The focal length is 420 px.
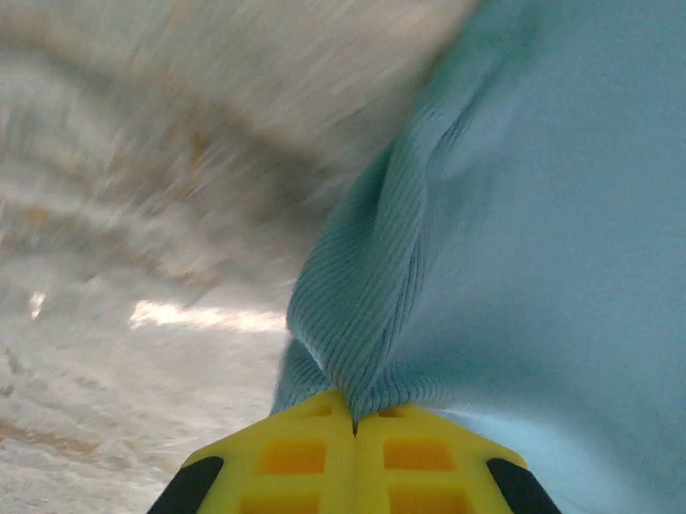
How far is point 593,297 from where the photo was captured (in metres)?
0.189

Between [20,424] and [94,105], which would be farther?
[20,424]

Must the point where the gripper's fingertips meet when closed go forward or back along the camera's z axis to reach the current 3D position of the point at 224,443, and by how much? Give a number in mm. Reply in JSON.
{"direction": "back", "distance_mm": 26}

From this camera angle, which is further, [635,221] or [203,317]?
[635,221]

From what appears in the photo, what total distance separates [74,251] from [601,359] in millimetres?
222

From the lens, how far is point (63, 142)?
0.374 feet

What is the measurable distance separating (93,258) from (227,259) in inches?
1.58

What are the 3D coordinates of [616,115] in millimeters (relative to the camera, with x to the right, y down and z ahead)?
(102, -54, 159)

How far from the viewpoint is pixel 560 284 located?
0.181 meters

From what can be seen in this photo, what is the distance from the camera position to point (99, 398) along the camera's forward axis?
148 mm

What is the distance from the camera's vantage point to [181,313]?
0.473 feet

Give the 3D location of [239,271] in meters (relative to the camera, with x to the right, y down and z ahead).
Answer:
(-0.037, 0.005, 0.144)

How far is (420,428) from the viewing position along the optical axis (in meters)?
0.072

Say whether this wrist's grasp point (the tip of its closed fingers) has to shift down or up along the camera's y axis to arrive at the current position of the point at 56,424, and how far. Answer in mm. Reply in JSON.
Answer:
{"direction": "down", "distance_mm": 24}

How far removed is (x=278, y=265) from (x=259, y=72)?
0.062m

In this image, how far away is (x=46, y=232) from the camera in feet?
0.400

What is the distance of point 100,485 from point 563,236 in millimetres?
212

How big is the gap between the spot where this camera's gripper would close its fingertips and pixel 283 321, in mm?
70

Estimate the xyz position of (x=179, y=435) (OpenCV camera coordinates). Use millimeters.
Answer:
(-67, 70, 165)

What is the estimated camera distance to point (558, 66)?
0.477 feet

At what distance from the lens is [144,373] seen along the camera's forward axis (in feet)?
0.490

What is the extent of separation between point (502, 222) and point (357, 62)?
81 millimetres

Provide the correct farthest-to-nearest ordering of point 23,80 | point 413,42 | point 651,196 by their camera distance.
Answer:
point 651,196 → point 413,42 → point 23,80

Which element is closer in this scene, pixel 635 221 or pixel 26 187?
pixel 26 187

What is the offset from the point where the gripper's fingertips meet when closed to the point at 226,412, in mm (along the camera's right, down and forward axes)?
(-50, 27, 74)

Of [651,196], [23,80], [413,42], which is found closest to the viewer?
[23,80]

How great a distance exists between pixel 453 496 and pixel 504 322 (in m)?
0.127
